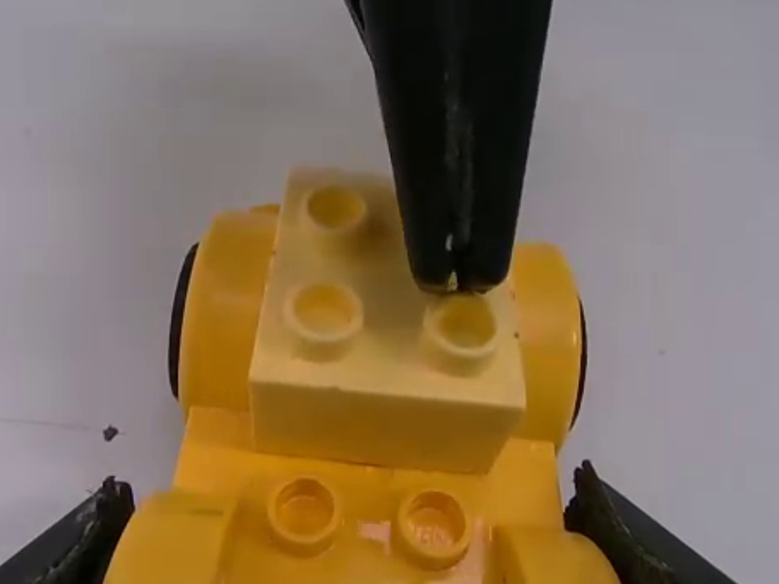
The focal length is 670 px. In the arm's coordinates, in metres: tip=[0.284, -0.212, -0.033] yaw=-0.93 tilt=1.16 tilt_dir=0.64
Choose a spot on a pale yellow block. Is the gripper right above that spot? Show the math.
Pale yellow block: pixel (386, 417)
Spot straight below the gripper: (340, 521)
Offset right in the image ≈ 0.006 m
Offset up in the image ≈ 0.004 m
Image right, in the arm's axes = (cos(yaw), sin(yaw)) = (cos(-0.93), sin(-0.93)) = (0.598, -0.802)
Image up, in the arm's axes = (-sin(yaw), cos(yaw)) = (0.802, 0.598)
Move = offset right * image right + offset up * image up = 0.006 * (0.598, -0.802) + 0.004 * (0.802, 0.598) = (0.007, -0.002) m
New position = tip + move = (0.284, -0.212) + (0.007, -0.002) = (0.291, -0.214) m
Length of the move = sqrt(0.007^2 + (-0.002)^2) = 0.007 m
Lined up (within 0.02 m)? 0.007 < 0.02, so yes
